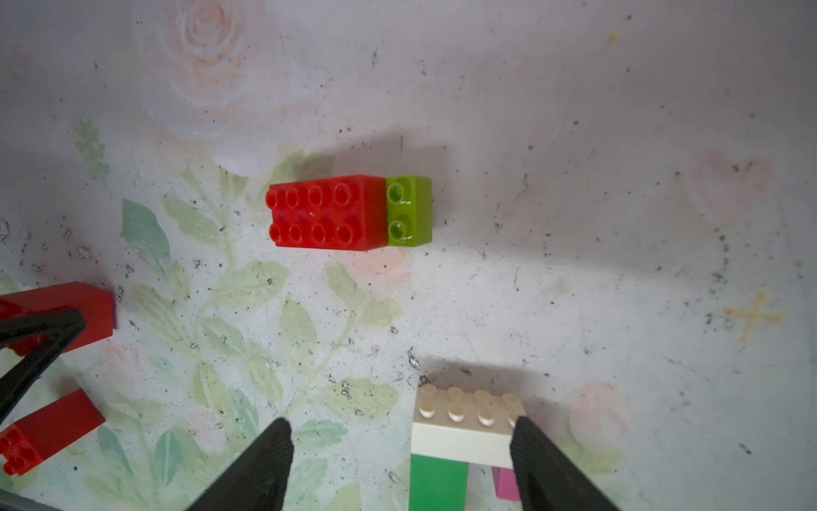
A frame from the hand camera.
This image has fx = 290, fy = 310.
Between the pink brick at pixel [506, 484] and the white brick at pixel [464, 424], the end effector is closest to the white brick.
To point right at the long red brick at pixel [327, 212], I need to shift 4 cm left and 5 cm up.
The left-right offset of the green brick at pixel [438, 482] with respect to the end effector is 2 cm right.
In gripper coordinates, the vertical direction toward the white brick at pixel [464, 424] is down.
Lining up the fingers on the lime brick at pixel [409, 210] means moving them 0 cm right and 5 cm up.
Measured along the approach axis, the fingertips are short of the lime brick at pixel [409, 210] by 7 cm.
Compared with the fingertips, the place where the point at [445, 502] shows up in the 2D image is lower.
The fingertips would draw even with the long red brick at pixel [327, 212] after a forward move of 7 cm.
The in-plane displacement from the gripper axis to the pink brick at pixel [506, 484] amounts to 6 cm right and 8 cm down.
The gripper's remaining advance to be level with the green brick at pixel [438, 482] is 3 cm.
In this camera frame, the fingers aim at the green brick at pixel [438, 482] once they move down.
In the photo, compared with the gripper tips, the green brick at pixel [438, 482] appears lower.
